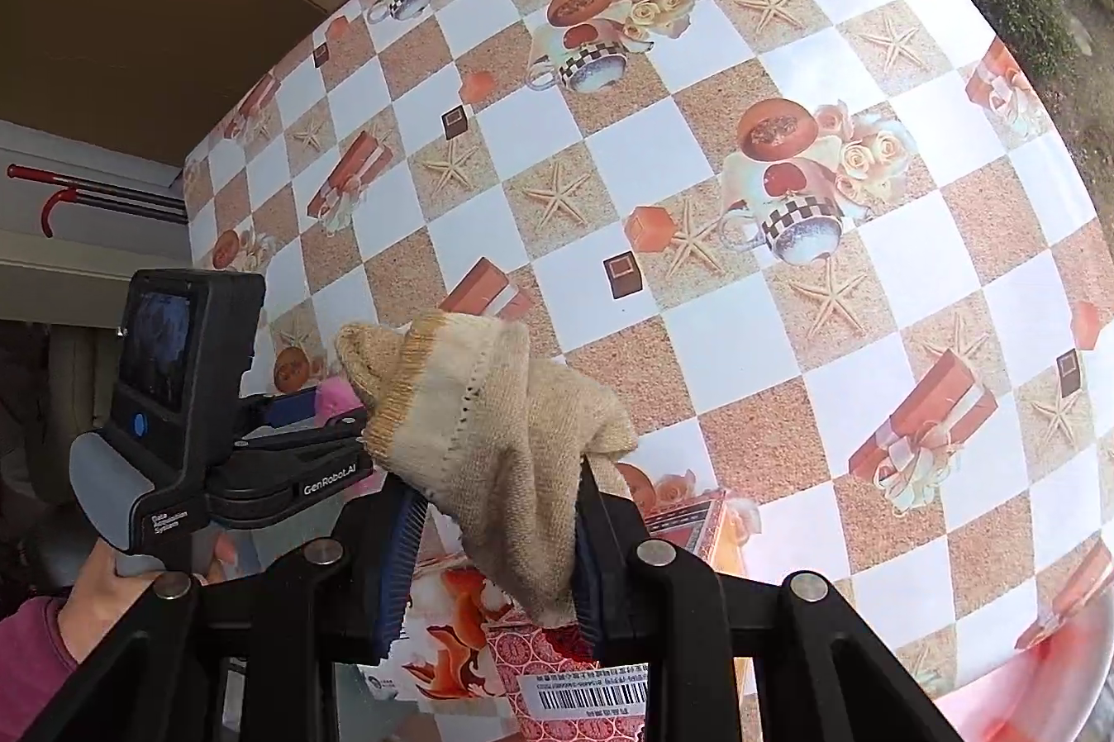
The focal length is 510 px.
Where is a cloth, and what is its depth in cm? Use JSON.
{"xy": [487, 430], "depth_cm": 9.2}
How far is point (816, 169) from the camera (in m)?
0.246
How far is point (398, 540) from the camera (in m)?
0.084
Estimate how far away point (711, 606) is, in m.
0.061
